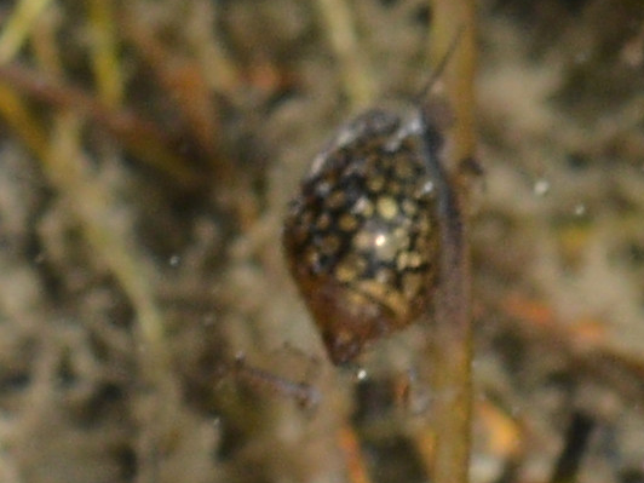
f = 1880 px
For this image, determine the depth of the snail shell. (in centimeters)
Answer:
7.2
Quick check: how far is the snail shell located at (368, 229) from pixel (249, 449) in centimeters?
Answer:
1.2
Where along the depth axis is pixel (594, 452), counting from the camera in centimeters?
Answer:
7.7
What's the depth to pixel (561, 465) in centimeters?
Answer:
7.7
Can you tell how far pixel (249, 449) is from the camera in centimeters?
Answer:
7.7
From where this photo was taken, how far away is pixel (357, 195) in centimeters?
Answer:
7.3
